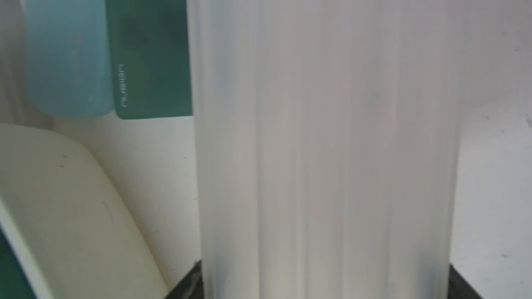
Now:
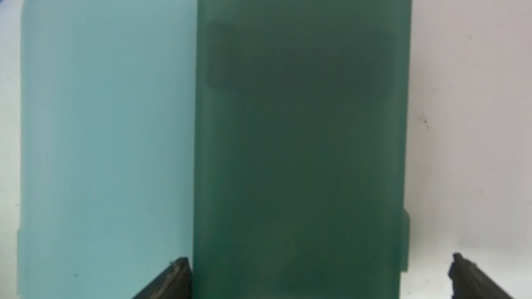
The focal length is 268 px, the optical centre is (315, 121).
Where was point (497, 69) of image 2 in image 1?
out of view
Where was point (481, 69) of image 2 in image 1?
out of view
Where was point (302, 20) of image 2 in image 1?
out of view
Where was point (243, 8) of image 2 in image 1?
out of view
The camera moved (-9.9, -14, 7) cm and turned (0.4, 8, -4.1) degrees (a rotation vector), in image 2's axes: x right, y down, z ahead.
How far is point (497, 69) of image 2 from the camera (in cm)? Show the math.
Same point in image 1: out of view, so can't triangulate
Estimated depth ≈ 9.9 cm
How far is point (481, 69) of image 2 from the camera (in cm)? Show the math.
Same point in image 1: out of view, so can't triangulate
Estimated depth ≈ 10.0 cm
